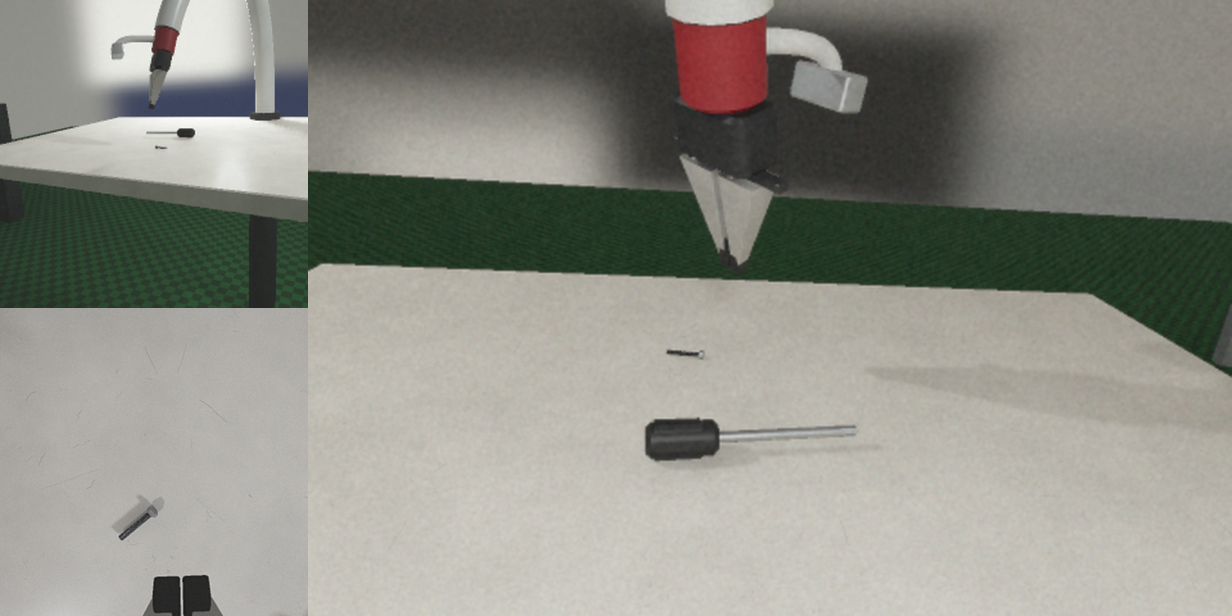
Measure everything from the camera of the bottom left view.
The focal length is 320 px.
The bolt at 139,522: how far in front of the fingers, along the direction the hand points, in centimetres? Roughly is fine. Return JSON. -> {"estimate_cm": 8}
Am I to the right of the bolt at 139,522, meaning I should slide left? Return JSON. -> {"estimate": true}
